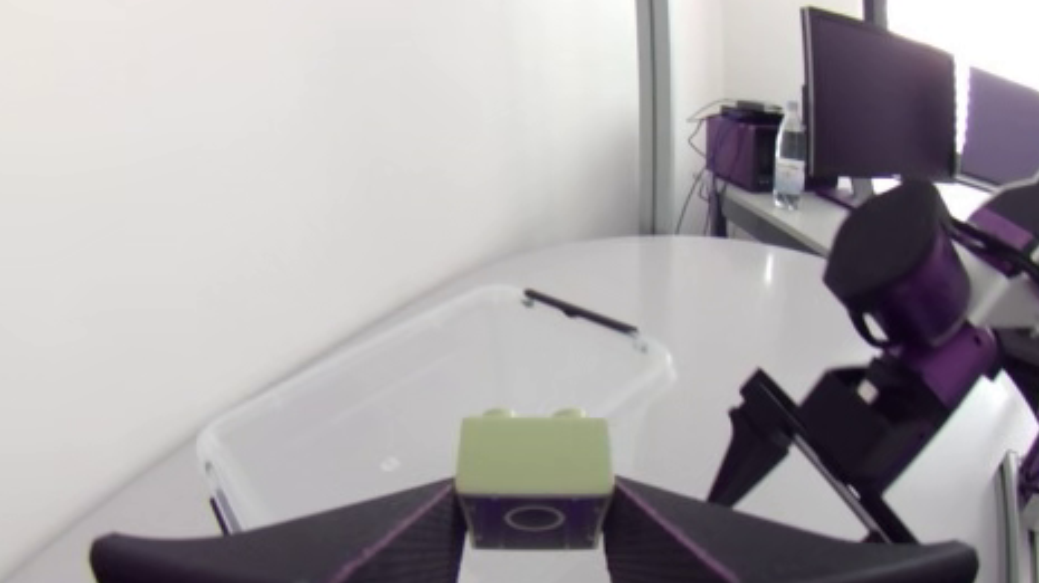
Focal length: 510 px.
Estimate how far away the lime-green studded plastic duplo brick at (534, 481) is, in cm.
9.4
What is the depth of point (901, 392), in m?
0.21
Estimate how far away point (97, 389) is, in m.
0.44
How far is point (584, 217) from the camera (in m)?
1.22
